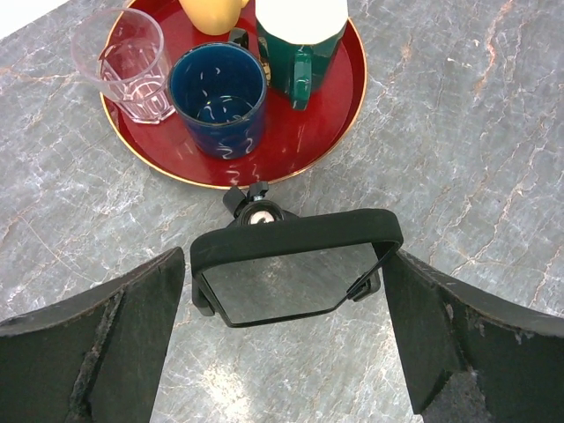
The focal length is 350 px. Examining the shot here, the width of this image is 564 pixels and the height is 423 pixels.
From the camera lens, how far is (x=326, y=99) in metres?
0.407

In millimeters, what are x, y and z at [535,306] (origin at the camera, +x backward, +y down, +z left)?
(-356, 97, -259)

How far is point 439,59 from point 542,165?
0.178m

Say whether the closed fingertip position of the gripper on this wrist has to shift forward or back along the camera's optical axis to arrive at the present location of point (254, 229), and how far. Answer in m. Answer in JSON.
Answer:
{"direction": "back", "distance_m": 0.025}

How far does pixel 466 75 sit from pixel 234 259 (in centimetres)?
43.4

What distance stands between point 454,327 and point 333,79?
37.9 cm

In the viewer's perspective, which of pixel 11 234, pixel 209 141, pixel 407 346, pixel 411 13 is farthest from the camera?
pixel 411 13

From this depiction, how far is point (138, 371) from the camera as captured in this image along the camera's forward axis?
0.103 meters

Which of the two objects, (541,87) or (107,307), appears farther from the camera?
(541,87)

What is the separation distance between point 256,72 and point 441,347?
297 millimetres

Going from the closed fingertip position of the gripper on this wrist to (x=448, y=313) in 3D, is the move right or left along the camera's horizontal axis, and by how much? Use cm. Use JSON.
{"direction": "right", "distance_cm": 4.3}

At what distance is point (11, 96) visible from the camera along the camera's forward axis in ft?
1.301

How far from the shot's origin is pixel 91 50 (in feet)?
1.100

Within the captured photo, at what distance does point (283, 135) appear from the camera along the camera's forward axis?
1.287 feet

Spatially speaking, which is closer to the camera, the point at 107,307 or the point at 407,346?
the point at 107,307

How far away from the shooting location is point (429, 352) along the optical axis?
100 mm

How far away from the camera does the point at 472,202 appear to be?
1.261 ft

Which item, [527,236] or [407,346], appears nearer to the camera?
[407,346]

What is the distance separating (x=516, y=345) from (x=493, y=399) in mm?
17

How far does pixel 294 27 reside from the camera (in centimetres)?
29.6

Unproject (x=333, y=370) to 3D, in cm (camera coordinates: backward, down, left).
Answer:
(-33.3, 15.3, -4.5)

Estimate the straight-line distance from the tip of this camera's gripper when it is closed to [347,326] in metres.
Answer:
0.226

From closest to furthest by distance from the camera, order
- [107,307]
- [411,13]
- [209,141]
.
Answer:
[107,307] → [209,141] → [411,13]

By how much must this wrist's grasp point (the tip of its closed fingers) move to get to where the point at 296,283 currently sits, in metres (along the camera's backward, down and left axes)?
(-0.011, 0.014, -0.006)

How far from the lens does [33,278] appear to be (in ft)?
1.130

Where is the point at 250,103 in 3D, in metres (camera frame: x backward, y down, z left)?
(-0.385, -0.122, 0.040)

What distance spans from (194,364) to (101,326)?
277 millimetres
